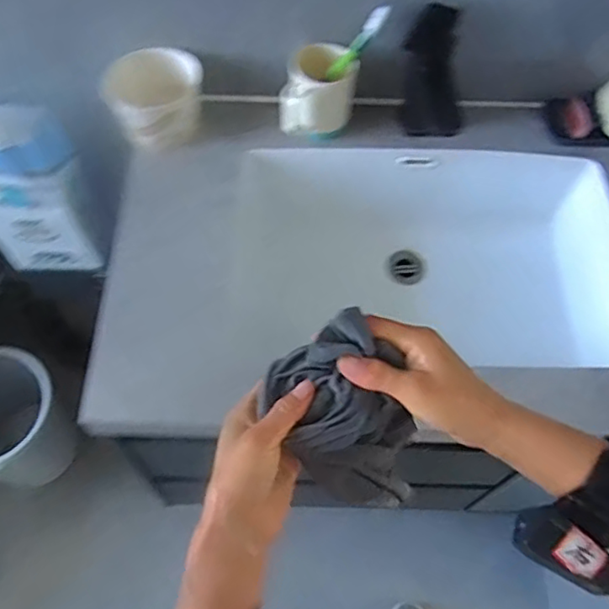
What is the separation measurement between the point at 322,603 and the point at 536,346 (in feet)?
2.953

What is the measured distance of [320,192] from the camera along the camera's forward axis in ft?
2.896

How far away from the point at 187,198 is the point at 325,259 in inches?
9.28

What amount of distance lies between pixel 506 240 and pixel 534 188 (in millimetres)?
83

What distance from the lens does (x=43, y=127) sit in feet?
2.848

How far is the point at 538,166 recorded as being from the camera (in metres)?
0.863

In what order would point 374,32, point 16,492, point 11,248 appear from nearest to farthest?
1. point 374,32
2. point 11,248
3. point 16,492

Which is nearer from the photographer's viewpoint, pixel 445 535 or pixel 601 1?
pixel 601 1

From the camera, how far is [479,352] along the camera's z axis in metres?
0.927

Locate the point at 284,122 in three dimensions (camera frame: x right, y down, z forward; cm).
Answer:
(-2.7, -24.4, 81.0)

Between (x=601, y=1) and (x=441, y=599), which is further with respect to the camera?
(x=441, y=599)

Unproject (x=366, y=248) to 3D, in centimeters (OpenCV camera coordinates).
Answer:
(9.4, -8.5, 91.7)

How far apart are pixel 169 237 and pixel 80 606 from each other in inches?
40.62

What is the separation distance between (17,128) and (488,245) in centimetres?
70.0

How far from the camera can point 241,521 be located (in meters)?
0.382

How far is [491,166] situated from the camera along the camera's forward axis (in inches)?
34.39

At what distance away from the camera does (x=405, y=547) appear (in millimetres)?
1462

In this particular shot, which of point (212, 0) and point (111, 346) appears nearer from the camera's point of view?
point (111, 346)

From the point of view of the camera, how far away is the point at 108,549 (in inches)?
54.60

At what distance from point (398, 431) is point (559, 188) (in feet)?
1.871

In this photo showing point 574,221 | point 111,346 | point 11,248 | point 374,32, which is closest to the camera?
point 111,346

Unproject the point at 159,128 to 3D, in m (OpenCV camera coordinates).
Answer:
(-0.192, -0.233, 0.798)

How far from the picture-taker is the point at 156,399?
677 mm
